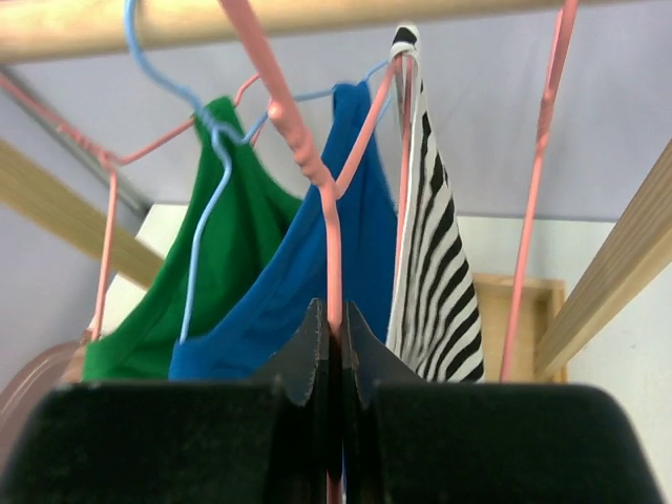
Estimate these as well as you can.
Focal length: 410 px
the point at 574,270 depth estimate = 651 millimeters
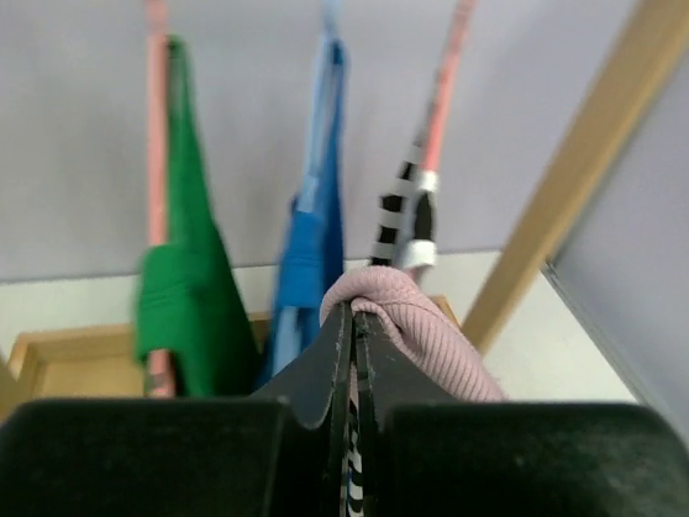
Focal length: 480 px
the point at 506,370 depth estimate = 720 millimeters
